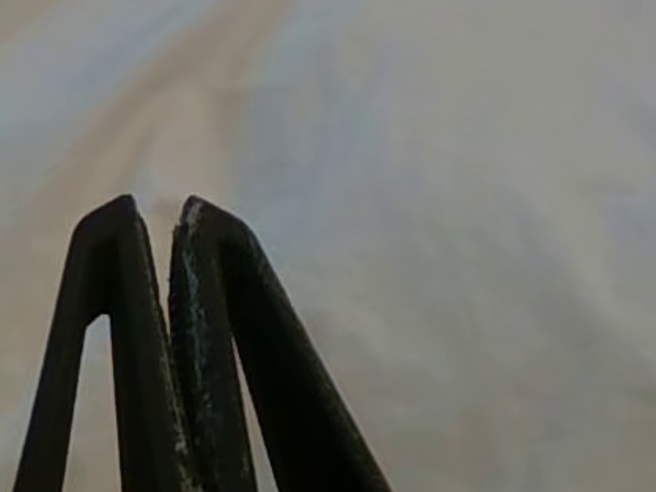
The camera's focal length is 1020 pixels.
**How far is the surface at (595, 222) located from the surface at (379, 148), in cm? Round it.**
7 centimeters

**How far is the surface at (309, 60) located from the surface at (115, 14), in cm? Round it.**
7 centimeters

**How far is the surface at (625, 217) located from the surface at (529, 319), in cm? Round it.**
5 centimeters

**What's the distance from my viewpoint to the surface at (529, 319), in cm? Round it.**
34 centimeters

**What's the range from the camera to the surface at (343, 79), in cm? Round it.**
37 centimeters

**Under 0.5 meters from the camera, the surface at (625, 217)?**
Yes

